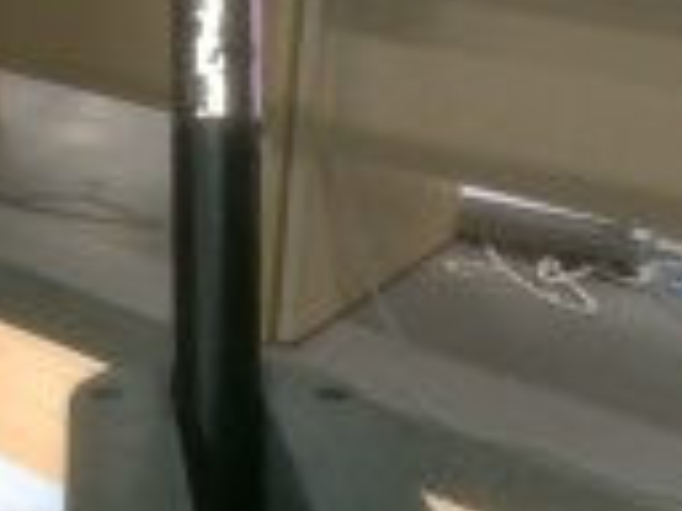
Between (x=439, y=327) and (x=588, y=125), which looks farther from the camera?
(x=439, y=327)

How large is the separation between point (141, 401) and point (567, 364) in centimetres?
173.3

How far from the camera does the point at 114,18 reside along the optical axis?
165.8 cm

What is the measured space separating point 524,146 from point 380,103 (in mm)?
186

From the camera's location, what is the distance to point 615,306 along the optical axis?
199.9cm

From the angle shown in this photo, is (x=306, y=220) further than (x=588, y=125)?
Yes

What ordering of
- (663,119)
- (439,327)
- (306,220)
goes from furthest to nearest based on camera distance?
(439,327) → (306,220) → (663,119)

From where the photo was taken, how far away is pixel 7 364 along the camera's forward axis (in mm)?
441

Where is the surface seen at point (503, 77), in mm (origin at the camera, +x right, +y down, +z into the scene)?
(175, -200, 1418)

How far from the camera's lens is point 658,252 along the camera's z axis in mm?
2191

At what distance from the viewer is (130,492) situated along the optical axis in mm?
83

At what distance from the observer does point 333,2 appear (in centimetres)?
148.4

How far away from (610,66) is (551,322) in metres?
0.645

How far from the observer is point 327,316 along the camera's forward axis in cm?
178.4

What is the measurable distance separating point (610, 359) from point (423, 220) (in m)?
0.375

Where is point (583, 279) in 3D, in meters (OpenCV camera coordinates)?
(0.391, 0.046, 2.072)

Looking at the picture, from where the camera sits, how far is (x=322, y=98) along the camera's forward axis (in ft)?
5.039

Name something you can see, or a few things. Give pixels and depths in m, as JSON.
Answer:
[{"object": "rod", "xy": [210, 279], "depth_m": 0.105}]
